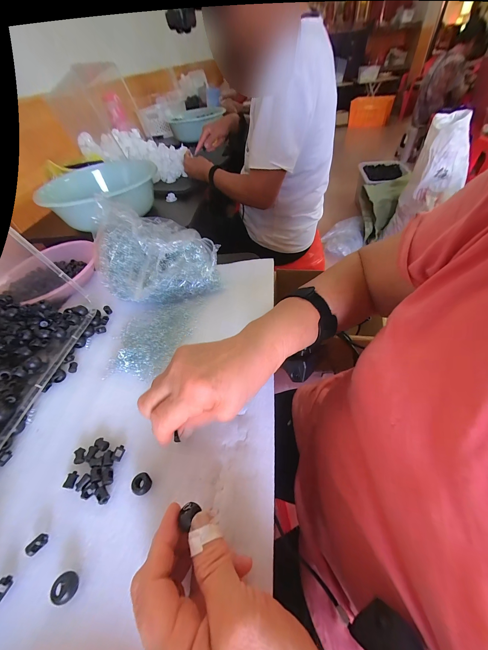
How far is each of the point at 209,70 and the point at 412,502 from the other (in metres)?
2.38

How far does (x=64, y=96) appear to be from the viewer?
0.73m

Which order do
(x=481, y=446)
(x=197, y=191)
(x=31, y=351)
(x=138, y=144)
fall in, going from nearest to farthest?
(x=481, y=446) → (x=31, y=351) → (x=197, y=191) → (x=138, y=144)

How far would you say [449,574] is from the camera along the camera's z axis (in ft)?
0.50

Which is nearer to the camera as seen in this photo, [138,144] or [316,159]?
[316,159]

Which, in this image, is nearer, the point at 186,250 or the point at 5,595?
the point at 5,595

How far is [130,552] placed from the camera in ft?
0.67

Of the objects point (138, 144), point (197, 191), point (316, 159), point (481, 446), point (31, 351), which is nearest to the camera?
point (481, 446)

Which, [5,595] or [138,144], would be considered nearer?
[5,595]

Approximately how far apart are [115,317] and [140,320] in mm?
51

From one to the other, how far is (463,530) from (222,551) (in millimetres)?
152

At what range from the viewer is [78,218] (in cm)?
57.5

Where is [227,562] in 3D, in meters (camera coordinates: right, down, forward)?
(-0.011, 0.153, 0.157)

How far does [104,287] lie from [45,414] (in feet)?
0.66

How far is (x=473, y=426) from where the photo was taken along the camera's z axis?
0.15 meters

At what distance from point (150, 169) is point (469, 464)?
81.3cm

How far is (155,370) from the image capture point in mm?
316

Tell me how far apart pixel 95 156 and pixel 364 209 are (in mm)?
1644

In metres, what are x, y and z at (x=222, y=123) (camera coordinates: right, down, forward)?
(-0.068, -0.637, 0.772)

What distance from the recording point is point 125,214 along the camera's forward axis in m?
0.40

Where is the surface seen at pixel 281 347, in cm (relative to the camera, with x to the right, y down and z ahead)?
(3.6, 2.2, 23.5)

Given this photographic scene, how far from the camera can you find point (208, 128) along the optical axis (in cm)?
76.2

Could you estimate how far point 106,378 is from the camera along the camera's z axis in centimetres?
31.8
